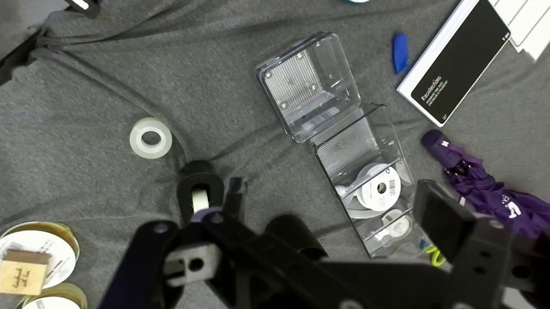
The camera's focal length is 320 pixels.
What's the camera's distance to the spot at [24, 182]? 40.9 cm
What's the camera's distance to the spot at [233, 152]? 47.7 cm
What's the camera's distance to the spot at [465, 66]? 53.6 cm
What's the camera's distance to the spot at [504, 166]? 67.5 cm
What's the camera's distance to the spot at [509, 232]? 11.2 cm
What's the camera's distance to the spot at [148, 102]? 41.6 cm
